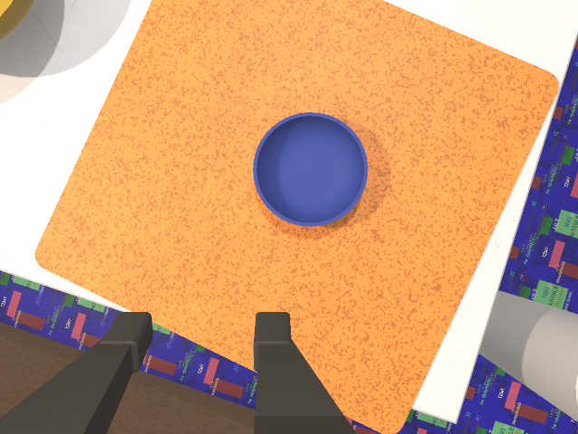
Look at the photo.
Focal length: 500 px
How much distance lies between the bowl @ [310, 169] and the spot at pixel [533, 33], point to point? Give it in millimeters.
220 millimeters.
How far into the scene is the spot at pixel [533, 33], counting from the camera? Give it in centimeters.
43.1 centimeters.
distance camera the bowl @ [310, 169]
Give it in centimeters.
42.7 centimeters.
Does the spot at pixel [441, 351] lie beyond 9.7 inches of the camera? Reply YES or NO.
YES.
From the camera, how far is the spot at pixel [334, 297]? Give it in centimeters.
42.7 centimeters.
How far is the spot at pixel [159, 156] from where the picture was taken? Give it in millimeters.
435 millimeters.
